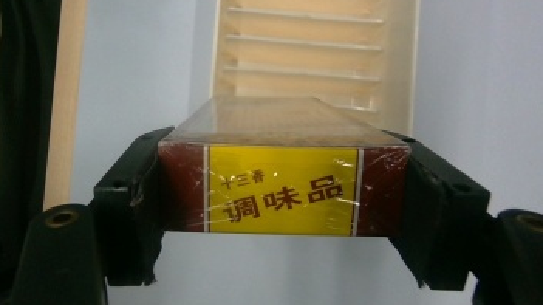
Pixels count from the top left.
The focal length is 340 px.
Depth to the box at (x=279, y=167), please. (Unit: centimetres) 7.9 cm.
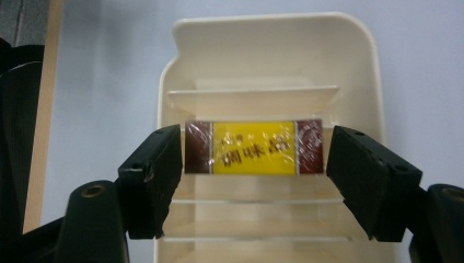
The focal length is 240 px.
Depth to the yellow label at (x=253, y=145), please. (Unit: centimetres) 10.0 cm.
